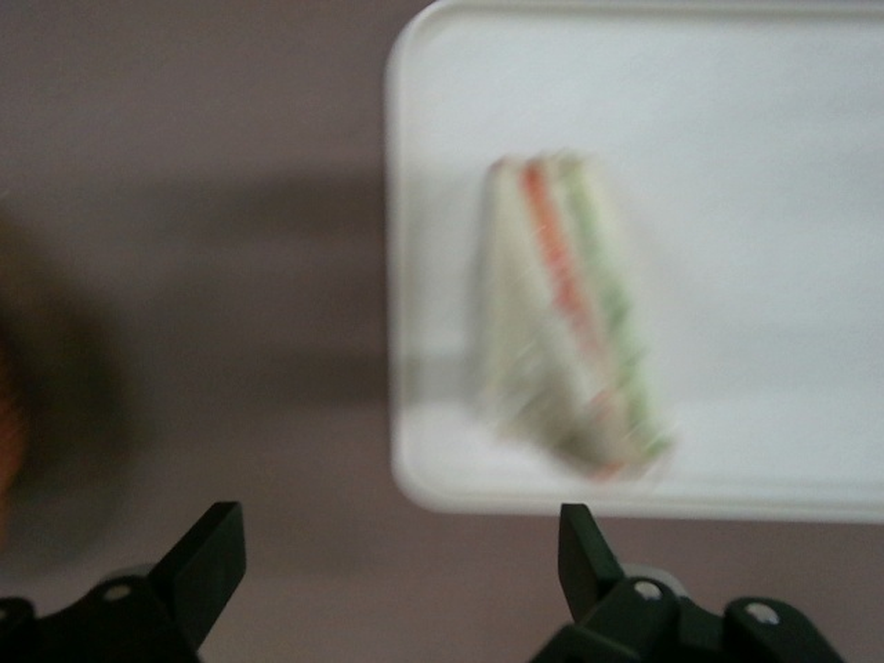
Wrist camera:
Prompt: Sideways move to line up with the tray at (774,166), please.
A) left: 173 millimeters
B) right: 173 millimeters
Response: B

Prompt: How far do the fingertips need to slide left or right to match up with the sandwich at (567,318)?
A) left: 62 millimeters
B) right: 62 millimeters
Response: B

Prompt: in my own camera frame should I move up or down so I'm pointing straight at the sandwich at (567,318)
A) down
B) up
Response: B

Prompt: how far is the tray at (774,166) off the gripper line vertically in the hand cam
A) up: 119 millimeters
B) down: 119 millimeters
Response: A

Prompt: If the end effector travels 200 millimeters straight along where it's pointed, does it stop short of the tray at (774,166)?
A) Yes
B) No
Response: B

